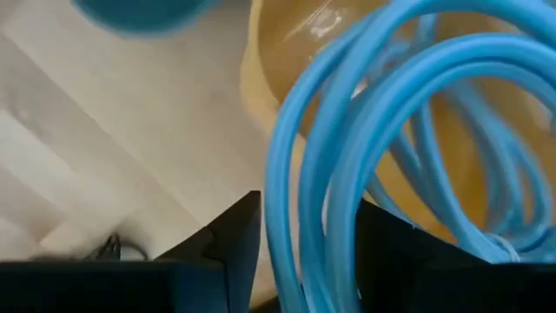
the surface at (257, 134) z-depth (inches) = 8.5
measured distance the surface at (163, 30) to the surface at (257, 134) (inches) = 4.4
Euclidean the surface at (18, 223)–the surface at (215, 168) (inches) = 7.6
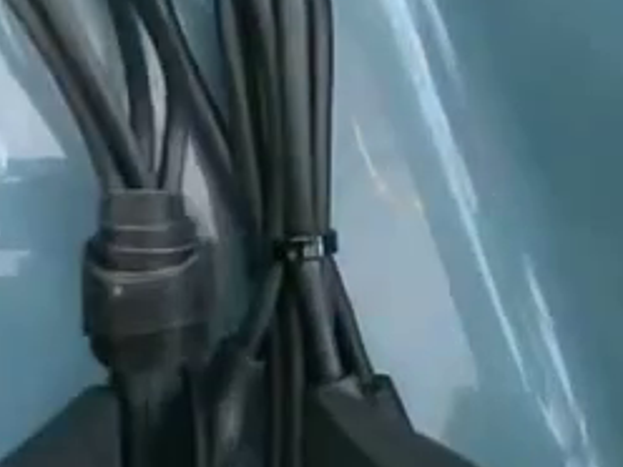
the surface at (234, 13) z-depth (inches) = 4.8
measured distance the surface at (139, 302) to the surface at (234, 13) (inches) = 1.8
Euclidean the surface at (443, 350)–the surface at (151, 109) (inches) = 2.6
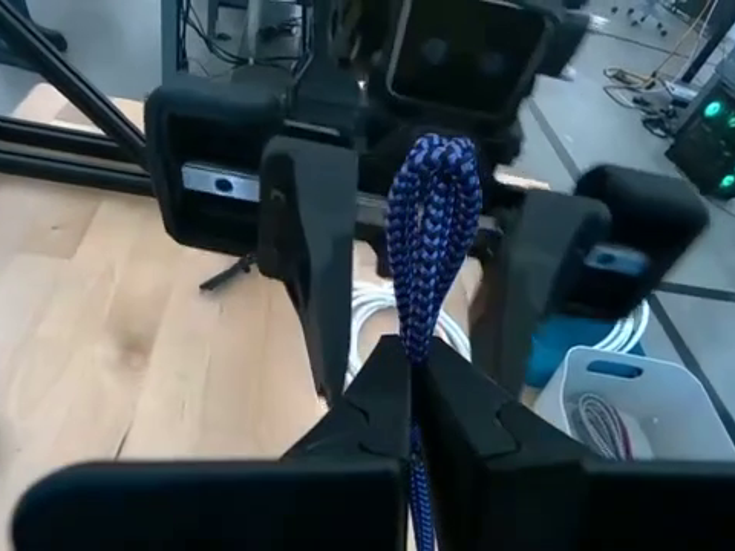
the surface at (48, 77) z-depth (inches) = 17.7
measured distance the surface at (516, 427) to the surface at (421, 54) (inches) = 5.2
Euclidean the surface at (567, 210)–the surface at (392, 92) (inches) = 2.8
